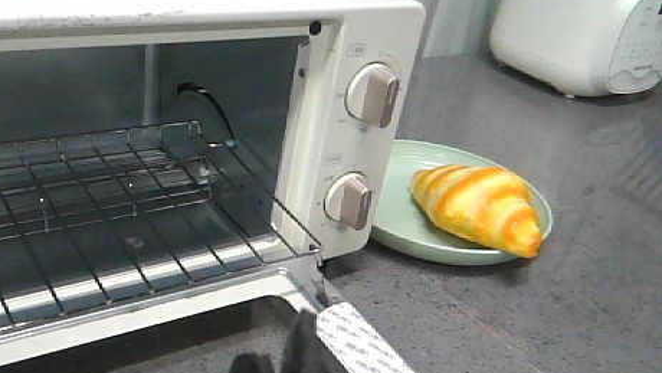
The bread has a width of 2.5 in.
From where the picture was taken, the plate is about 23.1 in away.
Looking through the camera, the bread is about 21.3 in away.
